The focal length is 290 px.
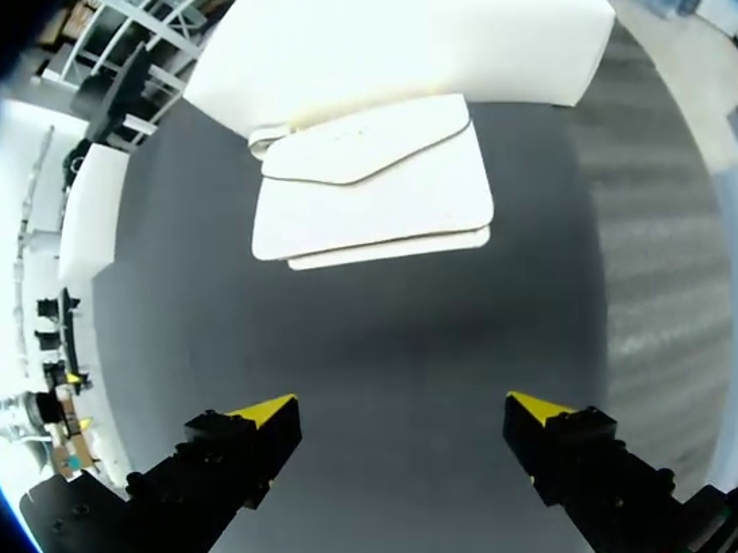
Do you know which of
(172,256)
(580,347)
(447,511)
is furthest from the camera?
(172,256)

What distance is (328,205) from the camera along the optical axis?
0.22 meters

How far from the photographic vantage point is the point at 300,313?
11.53 inches

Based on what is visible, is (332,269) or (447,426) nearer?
(447,426)

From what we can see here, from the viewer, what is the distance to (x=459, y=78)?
0.706ft

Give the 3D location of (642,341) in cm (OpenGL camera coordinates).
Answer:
(25.3, -5.8, -16.9)

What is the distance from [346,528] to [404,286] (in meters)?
0.32

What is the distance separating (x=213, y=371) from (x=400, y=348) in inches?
10.63

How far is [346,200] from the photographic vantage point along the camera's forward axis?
212 mm

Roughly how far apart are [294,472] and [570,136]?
19.32 inches

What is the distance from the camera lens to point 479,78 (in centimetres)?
21.1

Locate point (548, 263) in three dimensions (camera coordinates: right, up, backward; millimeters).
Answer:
(154, 13, -212)

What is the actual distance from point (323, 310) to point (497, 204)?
0.20 meters

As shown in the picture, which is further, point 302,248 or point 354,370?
point 354,370

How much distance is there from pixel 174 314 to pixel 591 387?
21.80 inches

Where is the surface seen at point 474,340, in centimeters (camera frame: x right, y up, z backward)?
(9.0, -5.5, -23.0)

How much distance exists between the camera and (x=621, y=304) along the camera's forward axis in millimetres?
182

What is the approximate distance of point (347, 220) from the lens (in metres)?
0.21

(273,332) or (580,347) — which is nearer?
(580,347)

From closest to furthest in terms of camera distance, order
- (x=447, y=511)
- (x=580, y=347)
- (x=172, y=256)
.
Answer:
(x=580, y=347) < (x=447, y=511) < (x=172, y=256)

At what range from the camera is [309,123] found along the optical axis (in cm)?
28.6

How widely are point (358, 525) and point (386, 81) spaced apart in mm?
494

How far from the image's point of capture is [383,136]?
207mm
